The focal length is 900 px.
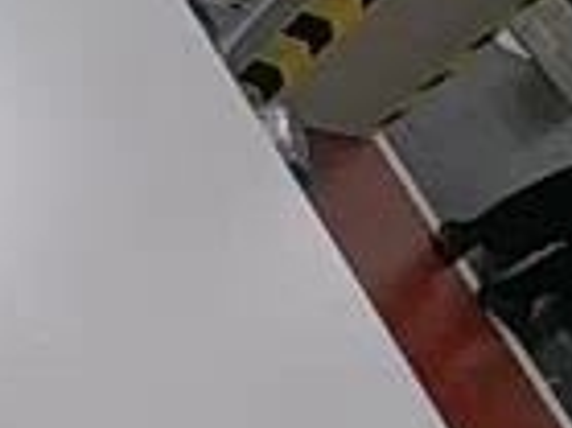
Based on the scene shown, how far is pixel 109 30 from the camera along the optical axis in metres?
0.540

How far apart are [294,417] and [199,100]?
0.741ft

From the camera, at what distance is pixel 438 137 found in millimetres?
3735

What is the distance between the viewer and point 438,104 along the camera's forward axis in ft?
13.233

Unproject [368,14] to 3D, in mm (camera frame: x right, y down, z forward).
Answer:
(208, -547, 2606)

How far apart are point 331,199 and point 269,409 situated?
2.318m

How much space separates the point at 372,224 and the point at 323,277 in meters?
2.285

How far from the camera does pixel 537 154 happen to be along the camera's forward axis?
467.0 cm

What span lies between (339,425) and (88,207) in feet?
0.546

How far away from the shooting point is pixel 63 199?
1.326 ft

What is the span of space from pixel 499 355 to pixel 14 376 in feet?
8.751

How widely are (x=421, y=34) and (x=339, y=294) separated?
2396 millimetres

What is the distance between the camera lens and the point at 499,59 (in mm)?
5445

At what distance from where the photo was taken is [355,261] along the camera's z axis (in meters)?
2.573

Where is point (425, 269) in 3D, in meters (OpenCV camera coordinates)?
(0.409, 0.176, 2.872)

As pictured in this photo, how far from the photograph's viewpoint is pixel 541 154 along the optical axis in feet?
15.470

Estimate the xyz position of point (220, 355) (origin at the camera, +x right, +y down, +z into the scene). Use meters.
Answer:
(-0.032, 0.067, 0.418)

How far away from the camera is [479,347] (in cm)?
277.3
